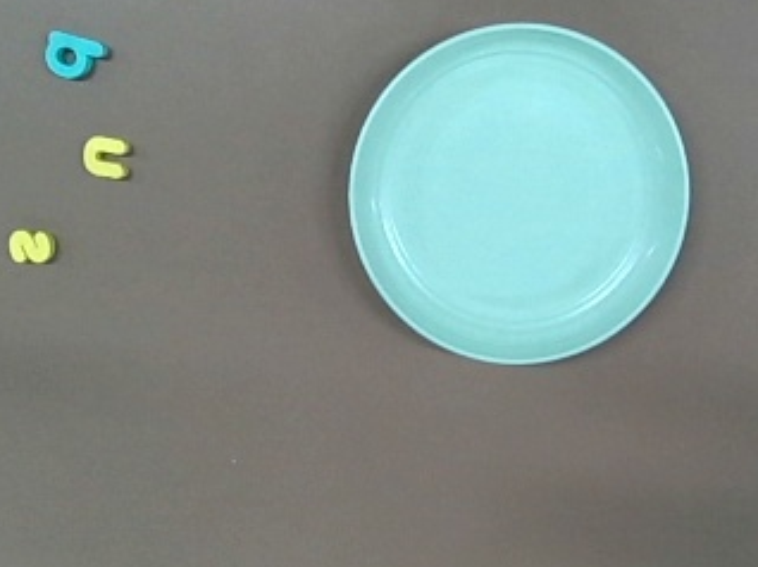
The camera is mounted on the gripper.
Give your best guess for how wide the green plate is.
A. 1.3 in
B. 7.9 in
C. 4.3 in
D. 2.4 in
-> B
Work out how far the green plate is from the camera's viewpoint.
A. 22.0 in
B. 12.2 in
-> A
